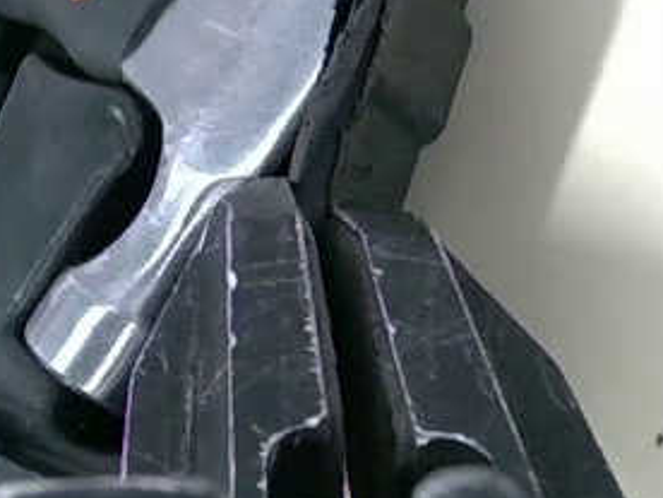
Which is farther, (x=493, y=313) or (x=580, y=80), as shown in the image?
(x=580, y=80)

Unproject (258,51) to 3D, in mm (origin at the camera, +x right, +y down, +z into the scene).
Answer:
(-9, -26, 123)

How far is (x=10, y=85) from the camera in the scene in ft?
0.482

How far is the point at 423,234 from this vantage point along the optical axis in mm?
92

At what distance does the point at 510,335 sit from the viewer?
77mm

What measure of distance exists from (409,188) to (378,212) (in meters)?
0.035

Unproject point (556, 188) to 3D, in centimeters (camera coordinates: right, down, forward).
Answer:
(2.8, -0.8, 12.0)

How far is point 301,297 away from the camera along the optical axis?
7.5 centimetres

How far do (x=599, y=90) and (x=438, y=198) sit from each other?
0.080 ft

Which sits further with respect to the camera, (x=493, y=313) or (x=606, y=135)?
(x=606, y=135)

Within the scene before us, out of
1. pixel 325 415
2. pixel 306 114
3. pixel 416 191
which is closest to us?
pixel 325 415

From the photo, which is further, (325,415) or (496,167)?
(496,167)

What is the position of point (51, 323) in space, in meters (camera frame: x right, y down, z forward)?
(-0.036, 0.010, 0.122)

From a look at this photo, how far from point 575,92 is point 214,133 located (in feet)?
0.153

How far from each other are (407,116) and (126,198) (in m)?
0.042

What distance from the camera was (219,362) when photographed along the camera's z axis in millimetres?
69

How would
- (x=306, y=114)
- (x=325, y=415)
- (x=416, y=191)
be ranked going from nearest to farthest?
(x=325, y=415) < (x=306, y=114) < (x=416, y=191)

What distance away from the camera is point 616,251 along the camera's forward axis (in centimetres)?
11.3

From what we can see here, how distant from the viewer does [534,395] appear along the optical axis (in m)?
0.070

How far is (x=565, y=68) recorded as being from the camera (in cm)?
12.6

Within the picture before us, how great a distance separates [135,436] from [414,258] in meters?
0.030

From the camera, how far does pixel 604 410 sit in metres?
0.107

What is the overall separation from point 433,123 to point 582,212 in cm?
2.1
